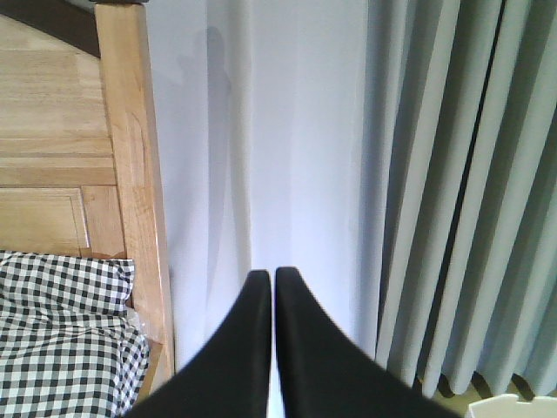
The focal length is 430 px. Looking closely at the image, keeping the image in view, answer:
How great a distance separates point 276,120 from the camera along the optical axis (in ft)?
2.68

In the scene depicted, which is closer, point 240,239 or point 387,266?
point 240,239

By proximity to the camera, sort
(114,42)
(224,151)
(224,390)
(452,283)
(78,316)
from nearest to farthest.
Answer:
(224,390), (114,42), (78,316), (224,151), (452,283)

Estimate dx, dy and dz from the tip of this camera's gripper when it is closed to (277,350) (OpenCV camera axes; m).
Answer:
(0.002, 0.013, -0.005)

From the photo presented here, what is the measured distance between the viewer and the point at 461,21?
880 mm

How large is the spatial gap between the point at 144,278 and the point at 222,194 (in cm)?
22.2

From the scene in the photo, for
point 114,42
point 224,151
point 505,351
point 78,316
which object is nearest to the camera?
point 114,42

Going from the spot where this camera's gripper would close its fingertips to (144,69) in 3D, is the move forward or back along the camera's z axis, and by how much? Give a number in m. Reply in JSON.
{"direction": "forward", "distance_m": 0.580}

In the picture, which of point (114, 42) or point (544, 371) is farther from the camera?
point (544, 371)

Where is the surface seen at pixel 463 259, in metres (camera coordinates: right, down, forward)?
(0.462, 0.164, 1.035)

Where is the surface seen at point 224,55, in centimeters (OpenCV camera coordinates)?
(-8.2, -24.9, 79.9)

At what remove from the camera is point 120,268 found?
795 mm

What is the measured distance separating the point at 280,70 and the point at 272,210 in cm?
26.8

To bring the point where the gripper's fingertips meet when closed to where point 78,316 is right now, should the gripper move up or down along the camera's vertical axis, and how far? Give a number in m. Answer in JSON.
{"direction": "down", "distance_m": 0.186}

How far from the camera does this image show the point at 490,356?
4.031 ft

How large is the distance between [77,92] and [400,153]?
66.5 centimetres

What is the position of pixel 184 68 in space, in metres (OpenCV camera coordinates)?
(-0.162, -0.231, 0.822)

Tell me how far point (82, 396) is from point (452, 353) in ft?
3.27

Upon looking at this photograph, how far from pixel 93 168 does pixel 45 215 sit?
0.430 ft

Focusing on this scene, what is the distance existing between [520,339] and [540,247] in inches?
10.58

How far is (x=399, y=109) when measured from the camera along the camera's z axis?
939 mm

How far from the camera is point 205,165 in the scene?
0.88 m

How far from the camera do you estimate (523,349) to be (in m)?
1.23

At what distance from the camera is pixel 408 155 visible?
0.95 meters

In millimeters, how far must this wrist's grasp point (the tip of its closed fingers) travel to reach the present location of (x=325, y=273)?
819

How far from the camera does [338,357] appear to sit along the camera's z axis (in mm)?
75
